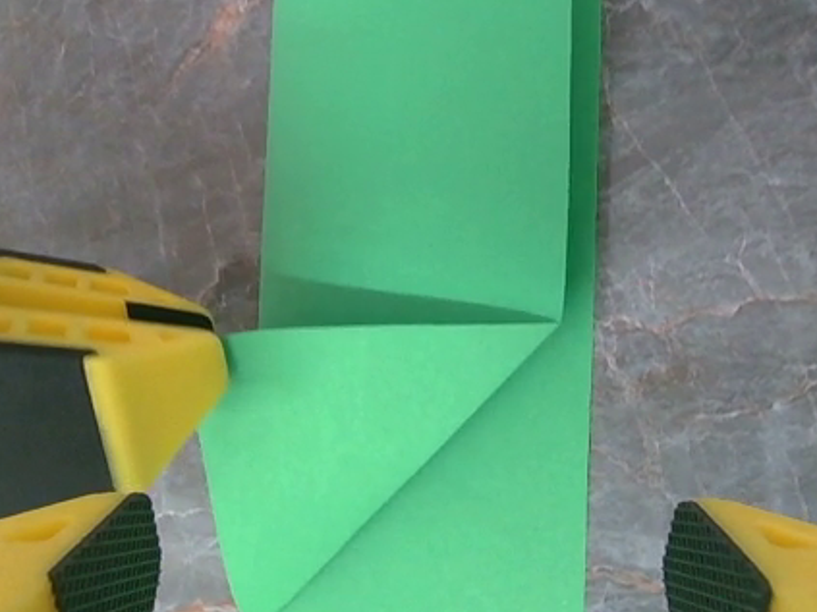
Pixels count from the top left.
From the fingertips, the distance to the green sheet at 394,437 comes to 3.2 inches.
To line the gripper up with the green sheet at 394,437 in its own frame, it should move 0.1 inches left and 1.7 inches down.
